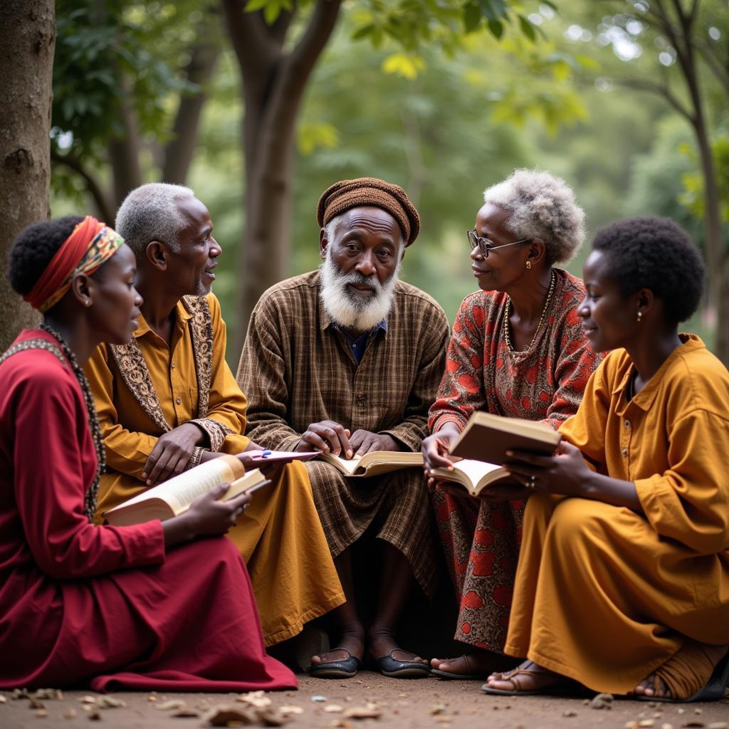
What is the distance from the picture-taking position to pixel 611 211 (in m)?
44.0

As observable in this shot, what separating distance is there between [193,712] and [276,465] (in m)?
1.42

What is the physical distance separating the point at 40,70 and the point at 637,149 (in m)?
43.2

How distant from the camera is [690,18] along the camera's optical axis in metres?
9.51

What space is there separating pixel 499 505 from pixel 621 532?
84 centimetres

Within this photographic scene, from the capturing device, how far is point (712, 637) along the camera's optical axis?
3.95 m

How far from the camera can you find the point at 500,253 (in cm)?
498

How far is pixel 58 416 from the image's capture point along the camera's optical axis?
3553 mm

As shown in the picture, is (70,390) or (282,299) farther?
(282,299)

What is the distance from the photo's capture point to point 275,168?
9484 millimetres

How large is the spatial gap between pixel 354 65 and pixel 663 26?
1632 centimetres

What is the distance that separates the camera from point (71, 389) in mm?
3646

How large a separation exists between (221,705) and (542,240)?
8.86 ft

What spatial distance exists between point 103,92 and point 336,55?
14.5 metres

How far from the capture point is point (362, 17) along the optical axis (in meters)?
9.23

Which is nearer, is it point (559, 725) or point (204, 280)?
point (559, 725)

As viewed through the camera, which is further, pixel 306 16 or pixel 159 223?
pixel 306 16

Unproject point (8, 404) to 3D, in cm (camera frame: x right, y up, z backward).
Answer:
(-123, -14, -353)

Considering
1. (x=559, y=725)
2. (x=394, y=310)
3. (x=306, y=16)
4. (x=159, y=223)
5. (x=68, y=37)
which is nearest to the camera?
(x=559, y=725)

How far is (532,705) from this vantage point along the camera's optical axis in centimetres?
378

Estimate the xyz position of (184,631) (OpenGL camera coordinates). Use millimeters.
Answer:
(-673, -999, -3830)

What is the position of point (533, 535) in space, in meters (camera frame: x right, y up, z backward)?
(0.67, -0.68, -4.08)

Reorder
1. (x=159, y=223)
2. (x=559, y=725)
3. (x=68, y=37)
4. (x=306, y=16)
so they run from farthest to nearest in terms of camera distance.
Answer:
(x=306, y=16) → (x=68, y=37) → (x=159, y=223) → (x=559, y=725)
